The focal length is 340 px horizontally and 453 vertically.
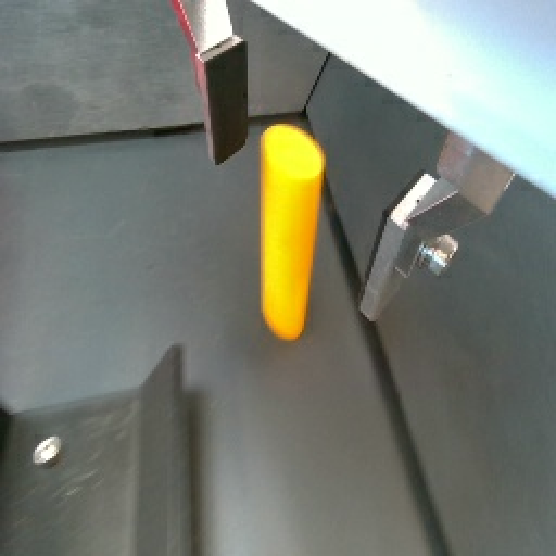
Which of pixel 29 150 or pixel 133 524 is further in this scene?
pixel 29 150

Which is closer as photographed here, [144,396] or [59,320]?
[144,396]

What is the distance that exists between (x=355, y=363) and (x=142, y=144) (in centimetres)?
25.0

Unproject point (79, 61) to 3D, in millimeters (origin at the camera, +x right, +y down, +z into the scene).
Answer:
(-177, -151, 310)

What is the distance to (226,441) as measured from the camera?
193 mm

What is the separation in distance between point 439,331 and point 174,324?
164 millimetres

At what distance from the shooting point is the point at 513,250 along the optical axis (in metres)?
0.174

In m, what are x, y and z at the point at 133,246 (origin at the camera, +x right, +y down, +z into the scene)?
(-0.107, -0.020, 0.263)

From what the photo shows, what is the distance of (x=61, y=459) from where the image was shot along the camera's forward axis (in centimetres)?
18.0

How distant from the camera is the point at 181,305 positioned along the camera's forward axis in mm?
237

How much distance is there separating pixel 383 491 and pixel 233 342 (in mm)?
110

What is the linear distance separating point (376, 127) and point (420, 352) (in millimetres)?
141

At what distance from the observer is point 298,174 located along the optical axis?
0.489ft

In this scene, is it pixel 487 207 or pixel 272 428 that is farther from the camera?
pixel 272 428

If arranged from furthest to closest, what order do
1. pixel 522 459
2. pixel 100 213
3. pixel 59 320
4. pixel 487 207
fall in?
pixel 100 213 → pixel 59 320 → pixel 522 459 → pixel 487 207

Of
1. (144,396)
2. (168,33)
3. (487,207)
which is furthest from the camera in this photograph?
(168,33)

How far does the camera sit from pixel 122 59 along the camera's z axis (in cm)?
31.4

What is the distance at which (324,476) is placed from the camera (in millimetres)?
185

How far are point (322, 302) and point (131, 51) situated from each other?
25.1 cm

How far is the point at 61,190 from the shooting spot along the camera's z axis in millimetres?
293

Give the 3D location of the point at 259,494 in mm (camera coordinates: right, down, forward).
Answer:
(-6, 85, 180)

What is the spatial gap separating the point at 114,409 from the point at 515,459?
8.05 inches

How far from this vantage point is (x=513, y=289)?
0.170 metres
